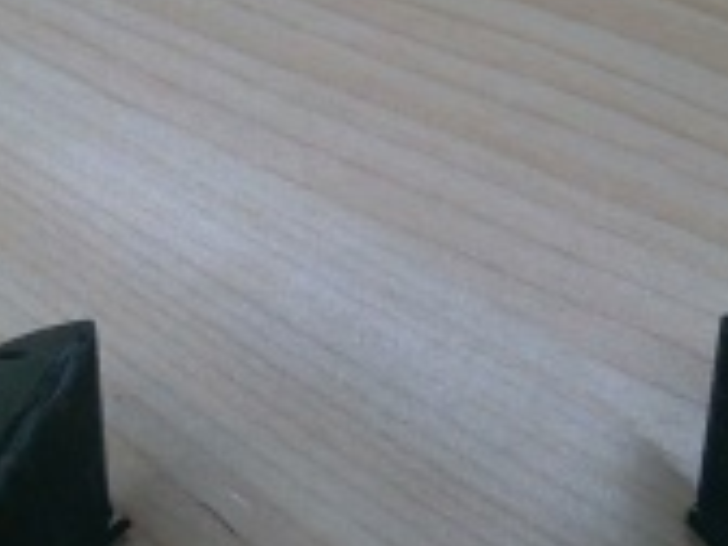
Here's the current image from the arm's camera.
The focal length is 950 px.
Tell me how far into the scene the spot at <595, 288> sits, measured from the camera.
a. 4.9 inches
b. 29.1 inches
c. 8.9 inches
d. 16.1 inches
a
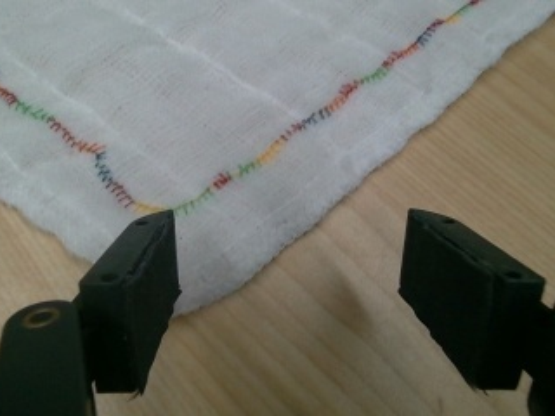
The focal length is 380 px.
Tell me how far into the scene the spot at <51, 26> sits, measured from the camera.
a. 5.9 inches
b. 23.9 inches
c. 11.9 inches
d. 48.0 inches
a
